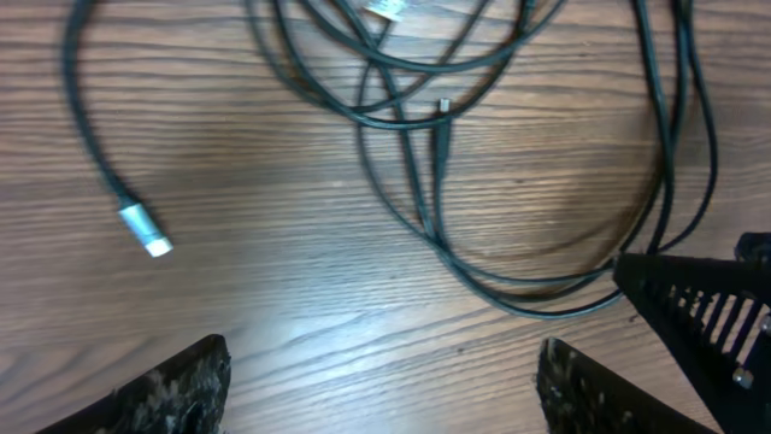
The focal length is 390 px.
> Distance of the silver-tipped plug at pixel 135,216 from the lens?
about 18.5 cm
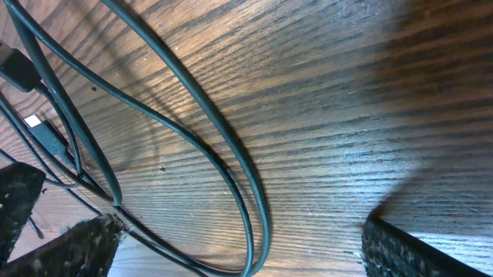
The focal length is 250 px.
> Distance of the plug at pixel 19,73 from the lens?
about 13.1 cm
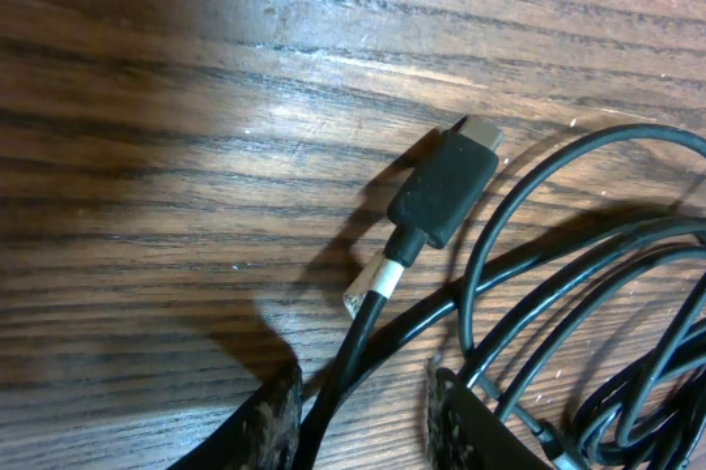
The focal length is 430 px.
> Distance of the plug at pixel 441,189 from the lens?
about 7.9 cm
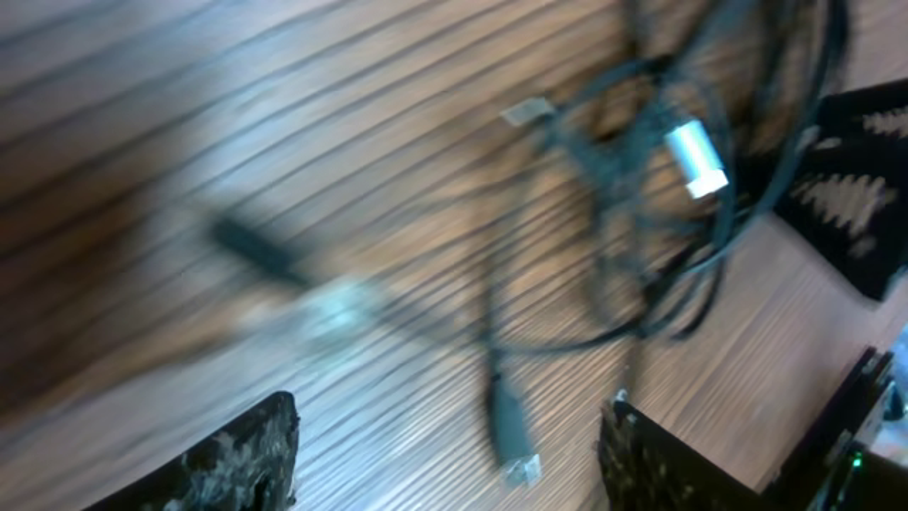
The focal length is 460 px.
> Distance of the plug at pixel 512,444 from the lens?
about 17.6 cm
